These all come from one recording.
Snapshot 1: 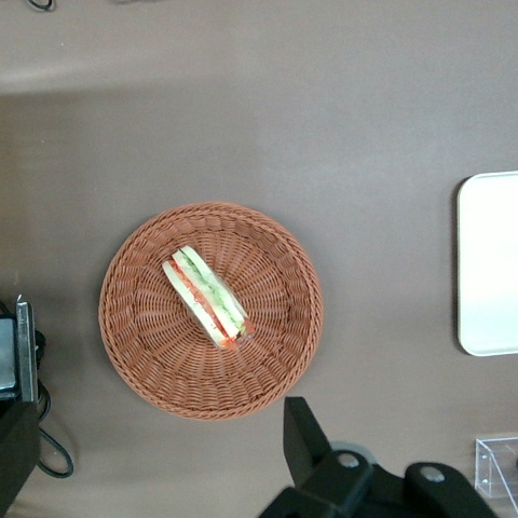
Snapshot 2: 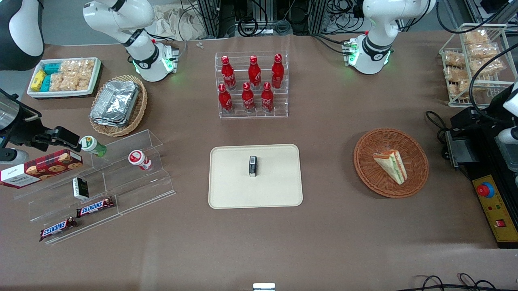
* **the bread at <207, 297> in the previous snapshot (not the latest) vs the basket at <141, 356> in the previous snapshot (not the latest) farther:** The basket
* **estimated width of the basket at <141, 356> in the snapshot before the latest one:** 292 mm
